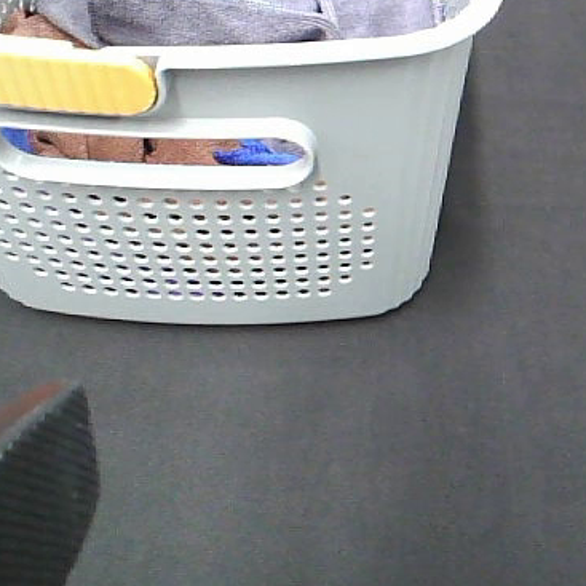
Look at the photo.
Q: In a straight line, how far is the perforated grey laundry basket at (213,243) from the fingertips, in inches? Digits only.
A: 9.5
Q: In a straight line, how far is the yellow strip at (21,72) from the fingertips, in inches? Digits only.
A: 7.9
